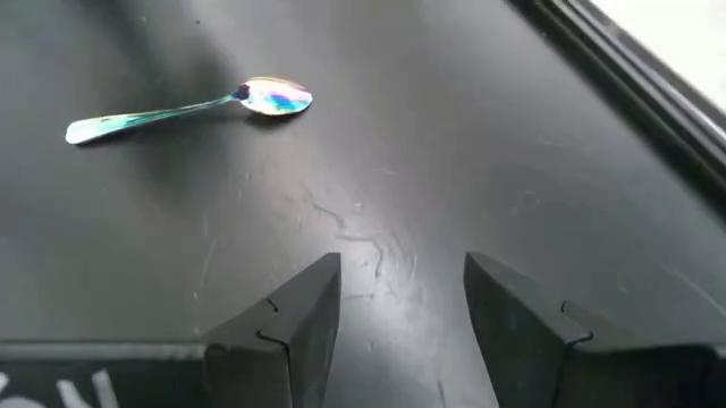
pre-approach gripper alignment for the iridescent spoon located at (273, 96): Left by 8cm, up by 3cm
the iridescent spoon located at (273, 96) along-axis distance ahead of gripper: 20cm
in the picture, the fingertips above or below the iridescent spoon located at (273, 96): Below
